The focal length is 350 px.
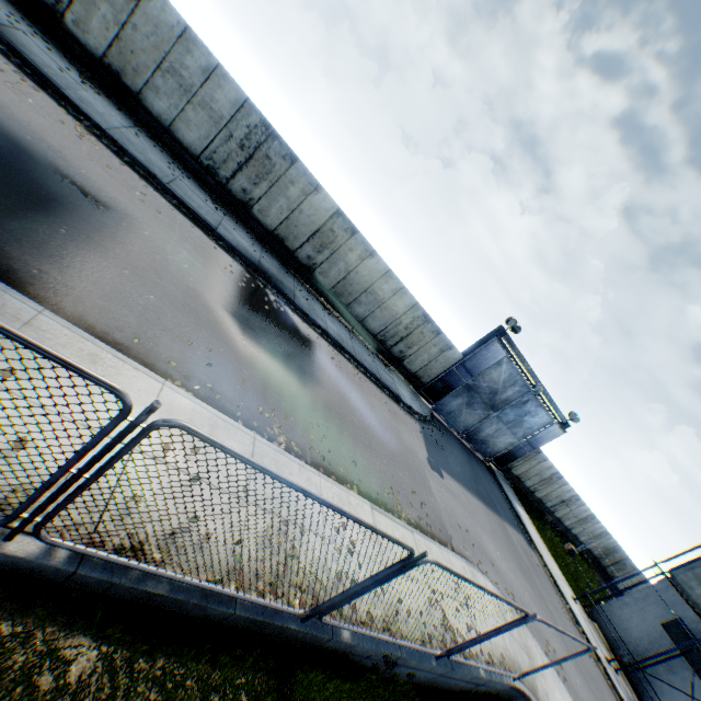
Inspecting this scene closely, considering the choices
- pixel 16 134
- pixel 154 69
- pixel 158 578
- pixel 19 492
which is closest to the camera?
pixel 19 492

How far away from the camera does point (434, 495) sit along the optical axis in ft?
43.1

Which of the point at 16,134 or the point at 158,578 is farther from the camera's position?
the point at 16,134

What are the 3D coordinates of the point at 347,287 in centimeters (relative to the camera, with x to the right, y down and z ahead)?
(-13, -303, 1686)

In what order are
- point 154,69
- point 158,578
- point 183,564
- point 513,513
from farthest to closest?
point 513,513 > point 154,69 > point 183,564 > point 158,578

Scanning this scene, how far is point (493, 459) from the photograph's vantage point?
2605 centimetres

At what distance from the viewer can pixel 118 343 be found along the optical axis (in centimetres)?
582

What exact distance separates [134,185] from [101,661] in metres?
10.4

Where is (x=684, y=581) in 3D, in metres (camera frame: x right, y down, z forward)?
(18.50, 12.79, 19.44)

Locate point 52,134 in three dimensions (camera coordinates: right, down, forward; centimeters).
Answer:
(-685, -497, 805)

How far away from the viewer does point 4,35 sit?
8711 millimetres

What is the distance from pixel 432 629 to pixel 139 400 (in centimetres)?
745

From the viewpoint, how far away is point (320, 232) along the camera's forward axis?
50.0 feet

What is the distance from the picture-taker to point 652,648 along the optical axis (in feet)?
61.8

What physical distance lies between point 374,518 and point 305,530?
2622 mm

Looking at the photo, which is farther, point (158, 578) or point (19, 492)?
point (158, 578)

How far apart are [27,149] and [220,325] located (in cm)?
501

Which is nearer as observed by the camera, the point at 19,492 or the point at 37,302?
the point at 19,492

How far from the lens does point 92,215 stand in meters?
7.38

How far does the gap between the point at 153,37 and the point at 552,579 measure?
29827mm

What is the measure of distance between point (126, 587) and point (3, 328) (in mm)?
3111

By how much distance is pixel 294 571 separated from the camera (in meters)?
5.41

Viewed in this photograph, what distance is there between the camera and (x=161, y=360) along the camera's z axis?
6.35 meters
